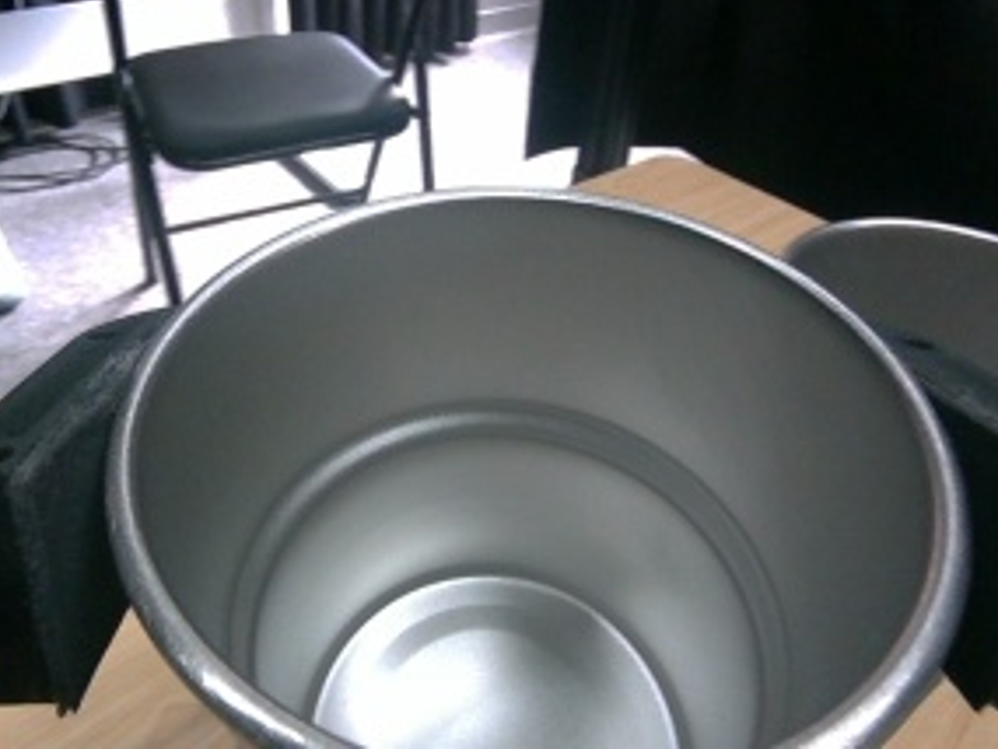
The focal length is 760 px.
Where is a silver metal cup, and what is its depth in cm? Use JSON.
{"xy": [520, 488], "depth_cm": 11.0}
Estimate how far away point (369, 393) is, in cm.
10.1
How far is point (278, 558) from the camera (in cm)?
9.6
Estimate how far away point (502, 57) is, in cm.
241.9
